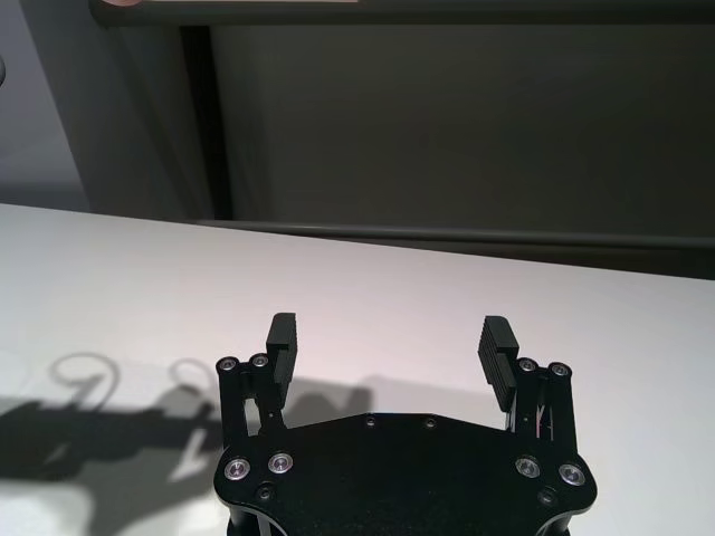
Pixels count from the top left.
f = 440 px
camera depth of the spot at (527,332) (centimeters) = 34.5
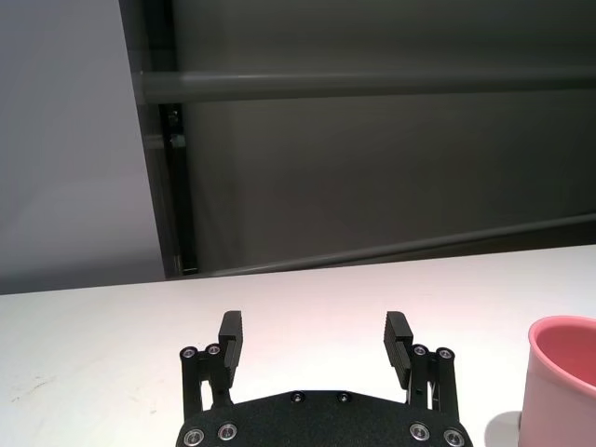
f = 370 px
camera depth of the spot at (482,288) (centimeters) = 41.0
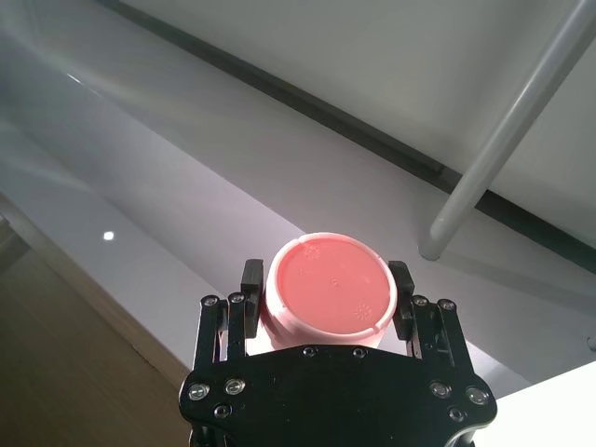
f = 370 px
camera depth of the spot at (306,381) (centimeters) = 11.1
